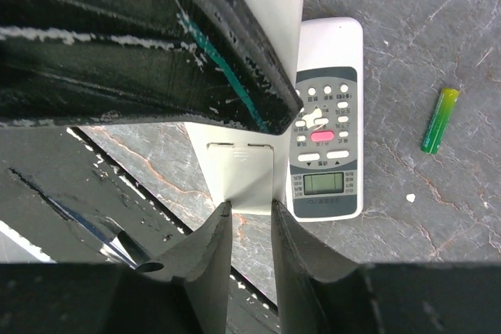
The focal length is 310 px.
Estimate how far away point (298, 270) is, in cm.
6.9
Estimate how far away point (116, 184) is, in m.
0.24
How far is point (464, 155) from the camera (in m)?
0.21
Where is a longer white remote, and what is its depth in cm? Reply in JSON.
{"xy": [323, 190], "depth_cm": 21.5}
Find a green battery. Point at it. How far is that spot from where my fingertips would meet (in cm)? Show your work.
Where the fingertips would meet: pixel (251, 207), depth ≈ 14.9 cm
Green battery: pixel (450, 94), depth ≈ 19.1 cm
Ahead = object depth - fingertip depth = 19.1 - 14.9 = 4.2 cm
Right of the fingertips ≈ 12.4 cm
Down from the fingertips ≈ -6.6 cm
Total distance = sqrt(ahead^2 + right^2 + down^2) = sqrt(4.2^2 + 12.4^2 + (-6.6)^2) = 14.7 cm
